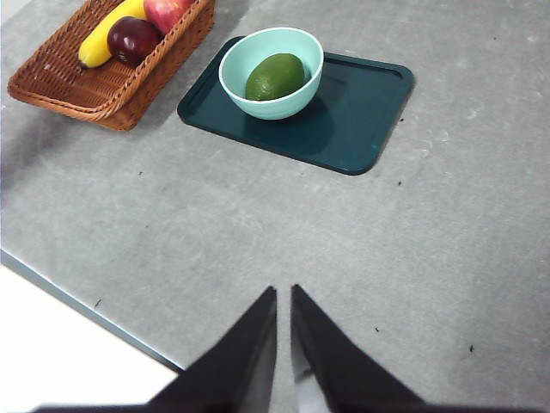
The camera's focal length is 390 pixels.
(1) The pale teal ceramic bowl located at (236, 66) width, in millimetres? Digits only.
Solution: 114
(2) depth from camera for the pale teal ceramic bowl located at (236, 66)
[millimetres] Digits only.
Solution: 459
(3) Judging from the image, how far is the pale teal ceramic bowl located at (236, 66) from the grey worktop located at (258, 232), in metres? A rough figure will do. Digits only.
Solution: 0.20
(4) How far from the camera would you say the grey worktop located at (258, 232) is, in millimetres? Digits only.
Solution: 401
